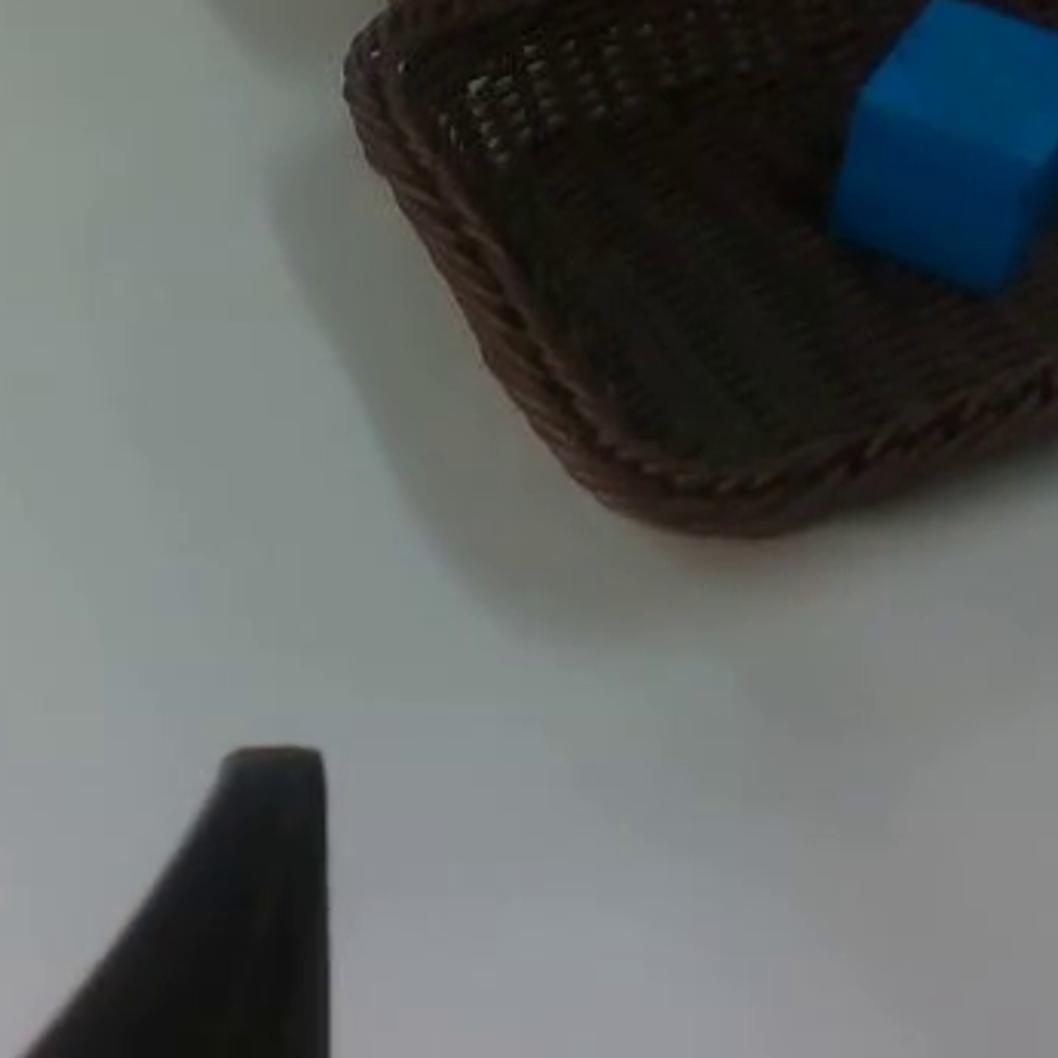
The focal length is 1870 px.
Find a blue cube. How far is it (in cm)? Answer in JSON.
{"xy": [973, 121], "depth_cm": 47.4}
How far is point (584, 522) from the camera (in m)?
0.477
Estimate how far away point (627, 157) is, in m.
0.542
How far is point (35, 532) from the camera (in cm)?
48.5
